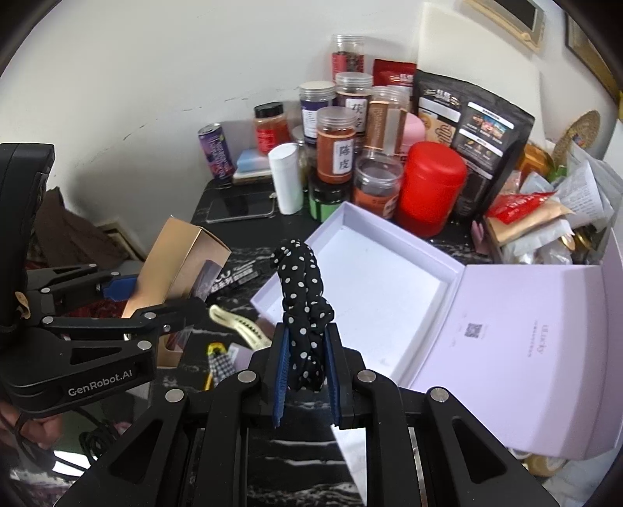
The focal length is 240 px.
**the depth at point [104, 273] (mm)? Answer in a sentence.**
Point [104, 273] appears at a camera distance of 126 millimeters.

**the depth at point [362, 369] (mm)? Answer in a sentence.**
Point [362, 369] appears at a camera distance of 83 millimeters.

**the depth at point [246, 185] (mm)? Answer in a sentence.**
Point [246, 185] appears at a camera distance of 518 millimeters.

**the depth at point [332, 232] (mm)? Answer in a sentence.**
Point [332, 232] appears at a camera distance of 403 millimeters.

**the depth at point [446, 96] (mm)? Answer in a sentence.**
Point [446, 96] appears at a camera distance of 287 millimeters.

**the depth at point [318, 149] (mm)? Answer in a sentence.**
Point [318, 149] appears at a camera distance of 341 millimeters.

